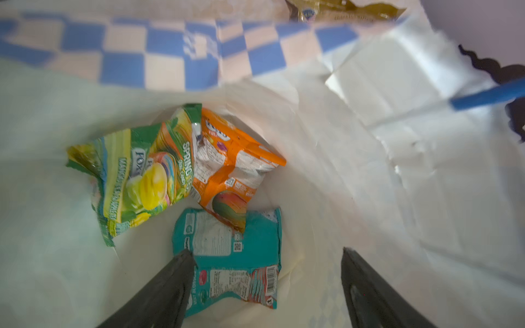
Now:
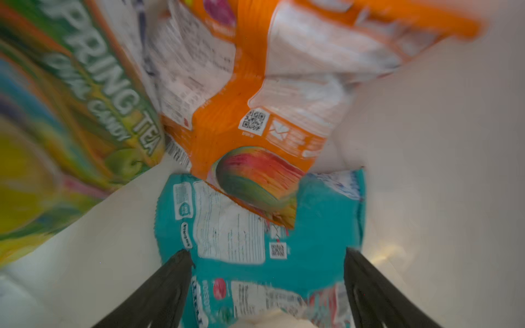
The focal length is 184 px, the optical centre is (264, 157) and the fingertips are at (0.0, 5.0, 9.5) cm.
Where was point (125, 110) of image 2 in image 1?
[187, 174]
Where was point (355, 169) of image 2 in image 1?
[276, 208]
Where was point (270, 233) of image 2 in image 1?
[234, 237]
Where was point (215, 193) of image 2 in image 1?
[208, 217]
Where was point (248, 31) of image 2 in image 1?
[230, 153]
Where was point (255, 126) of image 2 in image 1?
[230, 183]
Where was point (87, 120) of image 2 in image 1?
[178, 177]
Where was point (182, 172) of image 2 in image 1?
[191, 207]
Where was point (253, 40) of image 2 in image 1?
[231, 156]
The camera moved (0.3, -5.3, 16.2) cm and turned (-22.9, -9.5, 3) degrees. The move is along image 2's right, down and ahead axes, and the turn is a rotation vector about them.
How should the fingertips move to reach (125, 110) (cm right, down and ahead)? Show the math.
Same point in image 1: (187, 174)
Lens distortion: small
With the camera's turn undone = (187, 174) rotated by (22.9, 9.5, -3) degrees = (218, 103)
Shift in x = 218 - 125 = 93 px
Pixels from centre = 218 - 264 = -46 px
Depth = (focal length · move right - pixels from centre · move ahead) / shift = (184 · 0.3 - (-46) · 16.2) / 93 = (55.2 - (-745.2)) / 93 = 800.4 / 93 = 8.6 cm
Right of the camera ≈ -6.5 cm
Down from the camera ≈ -2.0 cm
Offset = (right, down, depth) - fingertips = (-6.5, -2.0, 8.6) - (0.0, 5.0, 9.5) = (-6.5, -7.0, -0.9) cm
Would closing now pinch that exact spot? no
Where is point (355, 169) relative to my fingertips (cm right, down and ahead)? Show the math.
Same point in image 1: (276, 208)
Lens distortion: small
With the camera's turn undone = (276, 208) rotated by (22.9, 9.5, -3) degrees = (308, 132)
Shift in x = 308 - 355 = -47 px
Pixels from centre = 308 - 264 = 44 px
Depth = (focal length · move right - pixels from centre · move ahead) / shift = (184 · 0.3 - 44 · 16.2) / (-47) = (55.2 - 712.8) / (-47) = -657.6 / (-47) = 14.0 cm
Right of the camera = (x - centre x) · depth / focal length = (355 - 264) · 14.0 / 184 = 6.9 cm
Down from the camera = (y - centre y) · depth / focal length = (169 - 157) · 14.0 / 184 = 0.9 cm
Offset = (right, down, depth) - fingertips = (6.9, 0.9, 14.0) - (0.0, 5.0, 9.5) = (6.9, -4.1, 4.5) cm
Would closing now pinch that exact spot? no
